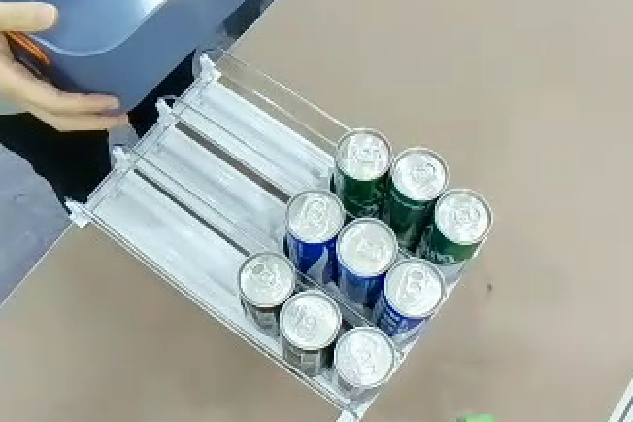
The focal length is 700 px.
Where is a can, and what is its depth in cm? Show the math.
Position in the image: (364, 277)
Edges: (336, 246), (386, 272)
Size in pixels = sqrt((386 - 336)**2 + (272 - 246)**2) = 56 px
True size ~ 4.7 cm
Depth = focal length * true size / size in pixels = 700 * 4.7 / 56 = 58.8 cm
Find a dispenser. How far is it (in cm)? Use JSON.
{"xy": [197, 175], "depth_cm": 76.4}
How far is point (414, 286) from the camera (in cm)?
56.8
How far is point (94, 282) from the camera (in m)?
0.733
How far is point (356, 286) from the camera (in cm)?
60.5
